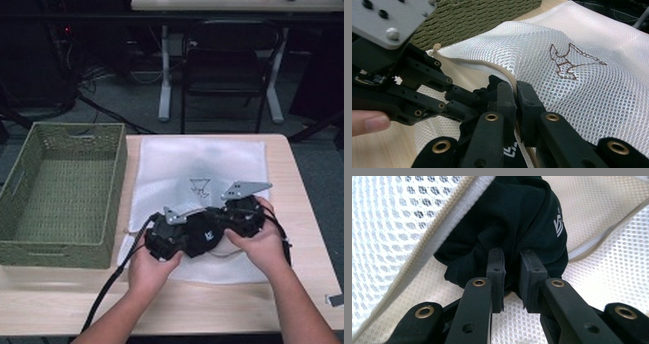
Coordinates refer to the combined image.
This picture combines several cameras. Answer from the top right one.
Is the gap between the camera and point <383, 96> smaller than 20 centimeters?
Yes.
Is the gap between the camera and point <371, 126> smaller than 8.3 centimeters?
No.
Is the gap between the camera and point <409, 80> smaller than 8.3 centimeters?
No.
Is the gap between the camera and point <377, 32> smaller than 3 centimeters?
No.
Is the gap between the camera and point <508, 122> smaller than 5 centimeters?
No.
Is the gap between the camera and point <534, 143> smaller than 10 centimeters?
Yes.
